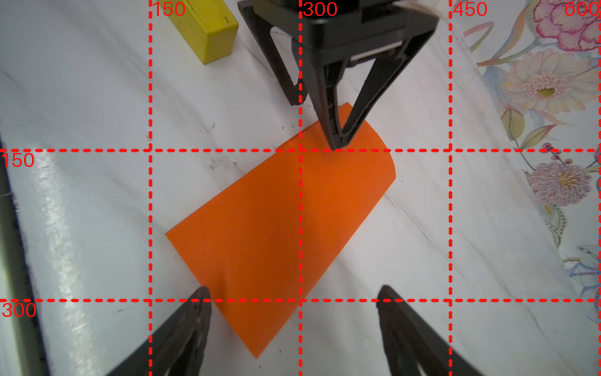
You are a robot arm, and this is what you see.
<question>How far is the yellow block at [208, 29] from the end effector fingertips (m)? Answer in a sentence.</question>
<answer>The gap between the jaw tips and the yellow block at [208, 29] is about 0.165 m.</answer>
